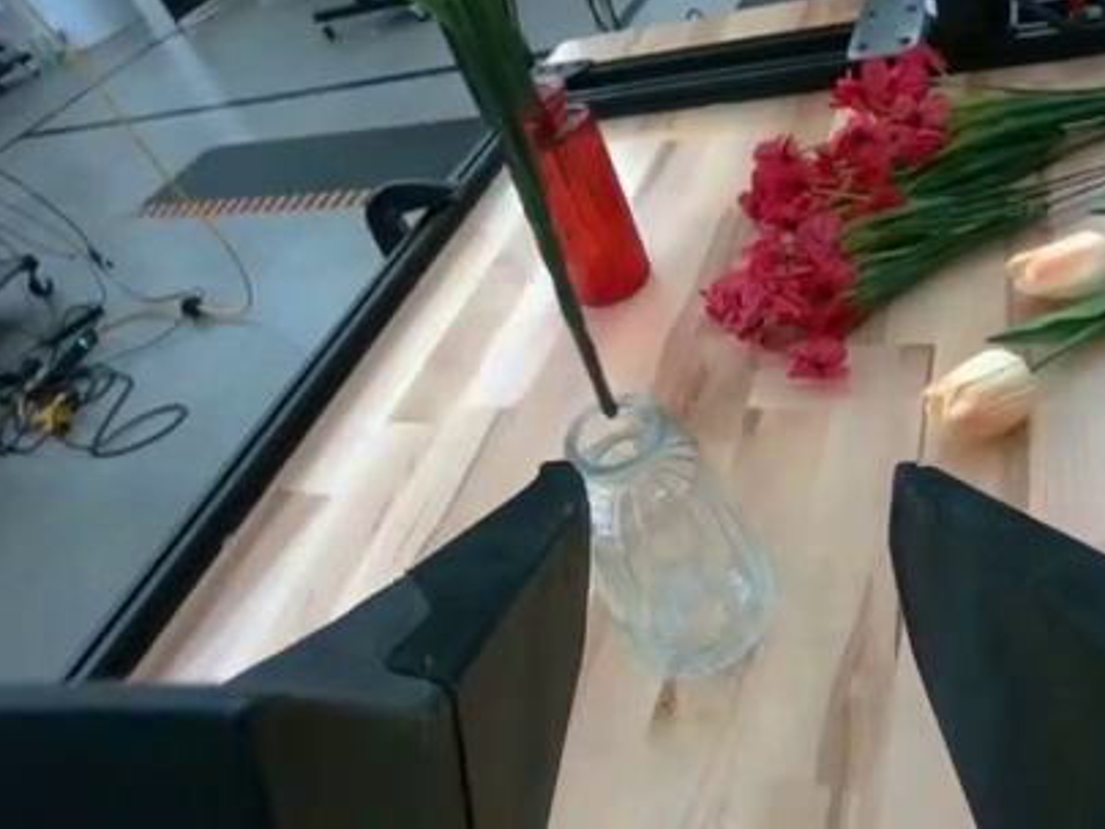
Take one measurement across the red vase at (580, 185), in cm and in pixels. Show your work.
Physical span ≈ 13.4 cm
Endpoints: (546, 82), (619, 299)
Span in pixels = √((619 − 546)² + (299 − 82)²) = 229 px
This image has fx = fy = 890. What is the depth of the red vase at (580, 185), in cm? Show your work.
Distance from the camera = focal length × physical span ÷ span in pixels = 890 × 13.4 ÷ 229 = 52.1 cm
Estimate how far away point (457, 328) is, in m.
0.57
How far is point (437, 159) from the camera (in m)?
2.82
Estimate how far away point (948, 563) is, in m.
0.09
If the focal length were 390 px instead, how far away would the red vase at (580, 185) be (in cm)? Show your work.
Distance from the camera = focal length × physical span ÷ span in pixels = 390 × 13.4 ÷ 229 = 22.8 cm
